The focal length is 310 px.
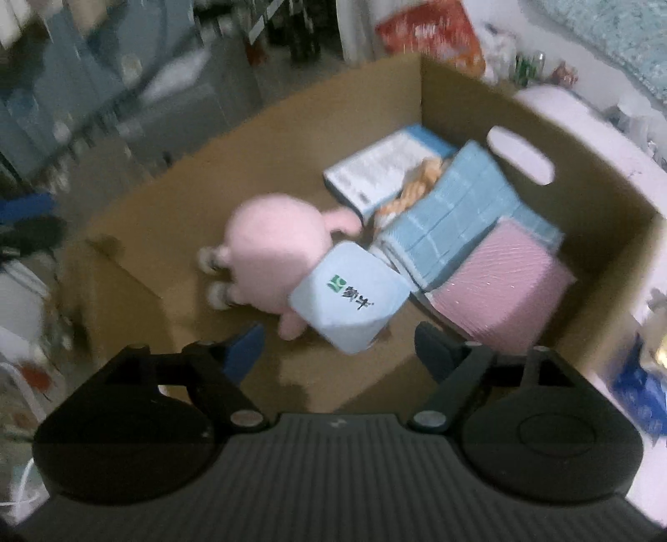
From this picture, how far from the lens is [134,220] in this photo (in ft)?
0.735

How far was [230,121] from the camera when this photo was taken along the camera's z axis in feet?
2.753

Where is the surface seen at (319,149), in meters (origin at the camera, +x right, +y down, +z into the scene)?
(-0.023, -0.100, 0.293)

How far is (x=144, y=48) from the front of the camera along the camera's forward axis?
1.444 metres

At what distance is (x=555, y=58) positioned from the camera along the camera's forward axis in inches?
42.52

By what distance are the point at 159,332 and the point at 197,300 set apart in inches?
2.15

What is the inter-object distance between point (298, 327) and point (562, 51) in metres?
1.759

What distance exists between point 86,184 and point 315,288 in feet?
6.812

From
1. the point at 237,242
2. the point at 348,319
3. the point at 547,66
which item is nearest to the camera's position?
the point at 348,319

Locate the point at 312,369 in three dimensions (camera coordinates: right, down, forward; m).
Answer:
(-0.024, 0.098, 0.246)

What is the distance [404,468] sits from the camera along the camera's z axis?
0.140 feet

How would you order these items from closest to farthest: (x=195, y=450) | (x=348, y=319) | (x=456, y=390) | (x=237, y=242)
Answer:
1. (x=195, y=450)
2. (x=456, y=390)
3. (x=348, y=319)
4. (x=237, y=242)

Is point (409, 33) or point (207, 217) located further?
point (409, 33)

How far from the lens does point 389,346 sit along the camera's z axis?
24.8 cm

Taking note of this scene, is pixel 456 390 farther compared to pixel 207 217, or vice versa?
pixel 207 217

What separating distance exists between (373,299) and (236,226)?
0.427ft

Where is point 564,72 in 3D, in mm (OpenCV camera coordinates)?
(1139, -919, 1080)

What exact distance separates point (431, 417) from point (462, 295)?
0.582 feet

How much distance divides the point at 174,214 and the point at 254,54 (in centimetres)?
180.7

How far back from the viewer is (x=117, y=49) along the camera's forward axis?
51.94 inches

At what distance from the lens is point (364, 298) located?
0.698 ft

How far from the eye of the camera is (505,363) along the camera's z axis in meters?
0.077

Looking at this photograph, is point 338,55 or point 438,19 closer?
point 438,19
